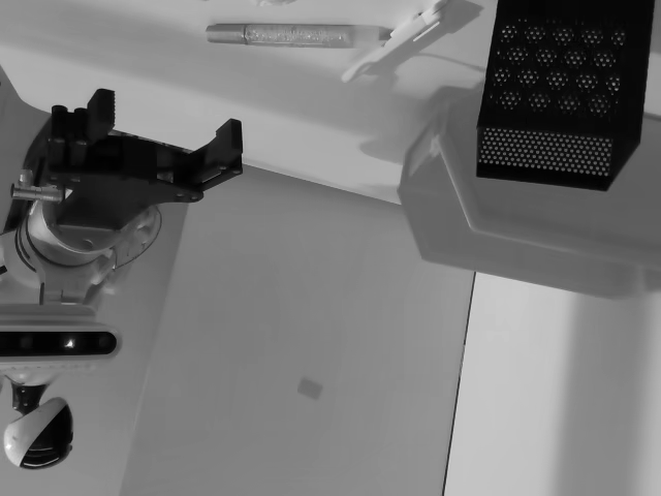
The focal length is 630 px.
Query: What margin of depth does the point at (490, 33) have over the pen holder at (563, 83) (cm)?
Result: 12.0 centimeters
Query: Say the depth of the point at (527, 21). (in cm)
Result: 30.3 centimeters
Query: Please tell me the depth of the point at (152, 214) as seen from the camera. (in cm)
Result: 201.7 centimeters
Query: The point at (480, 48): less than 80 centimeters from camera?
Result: yep
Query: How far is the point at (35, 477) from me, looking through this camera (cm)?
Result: 225.7 centimeters
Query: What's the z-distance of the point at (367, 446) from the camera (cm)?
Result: 81.4 centimeters
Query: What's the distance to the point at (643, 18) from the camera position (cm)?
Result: 29.2 centimeters
